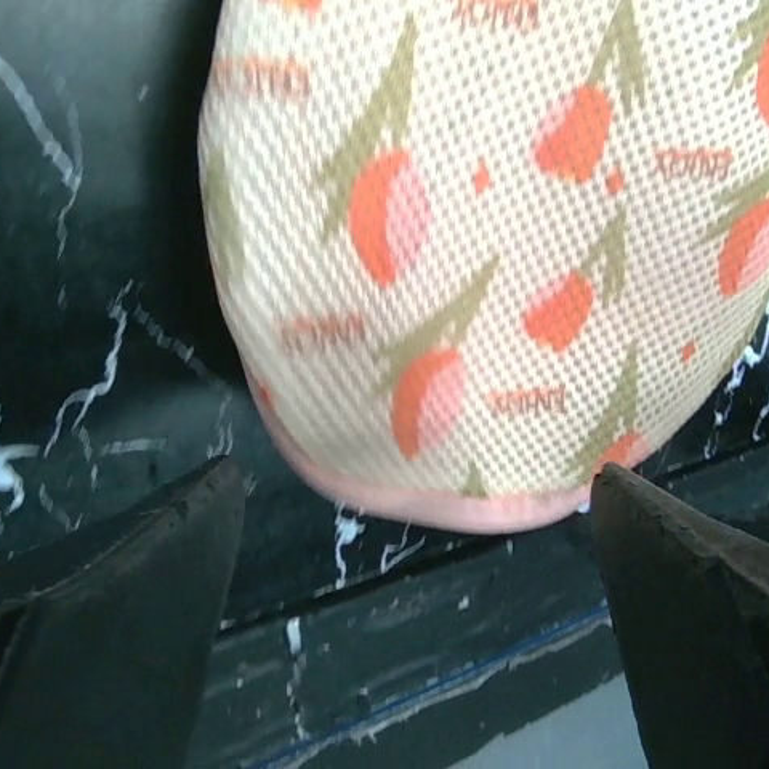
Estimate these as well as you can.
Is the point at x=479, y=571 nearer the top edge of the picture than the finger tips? no
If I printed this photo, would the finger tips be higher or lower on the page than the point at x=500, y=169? lower
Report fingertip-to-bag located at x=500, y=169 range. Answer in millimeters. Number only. 71
